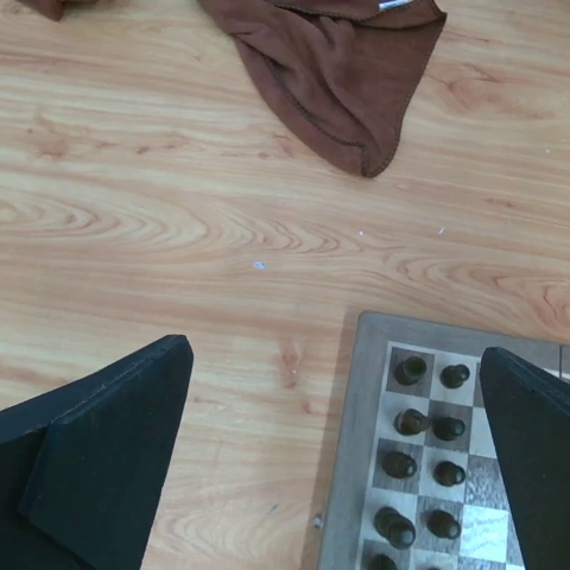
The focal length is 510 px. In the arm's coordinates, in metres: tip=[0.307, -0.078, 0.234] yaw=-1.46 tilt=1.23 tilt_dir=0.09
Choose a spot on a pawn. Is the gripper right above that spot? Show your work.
Pawn: at (449, 426)
Spot straight below the gripper: (308, 427)
Offset right in the picture ≈ 0.085 m
Offset up in the picture ≈ -0.001 m
Picture right, in the arm's axes = (cos(yaw), sin(yaw)) = (cos(-1.46), sin(-1.46)) = (0.111, -0.994)
Picture up, in the arm's axes = (-sin(yaw), cos(yaw)) = (0.994, 0.111)
Move = offset right * picture right + offset up * picture up = 0.085 * (0.111, -0.994) + (-0.001) * (0.994, 0.111) = (0.008, -0.085) m
New position = tip + move = (0.307, -0.078) + (0.008, -0.085) = (0.315, -0.163) m
Length of the move = sqrt(0.008^2 + (-0.085)^2) = 0.085 m
Lined up (within 0.02 m)? 0.085 >= 0.02, so no
